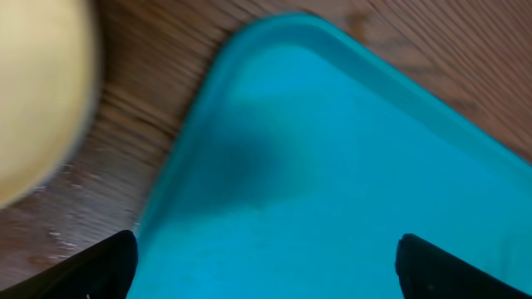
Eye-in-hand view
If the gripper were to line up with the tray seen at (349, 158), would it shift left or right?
Going by the photo, right.
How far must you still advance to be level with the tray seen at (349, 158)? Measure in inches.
About 4.0 inches, forward only.
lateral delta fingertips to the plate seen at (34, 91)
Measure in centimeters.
It comes to 11.9 centimeters left.
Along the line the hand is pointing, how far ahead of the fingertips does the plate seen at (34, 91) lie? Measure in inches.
Around 2.6 inches forward.
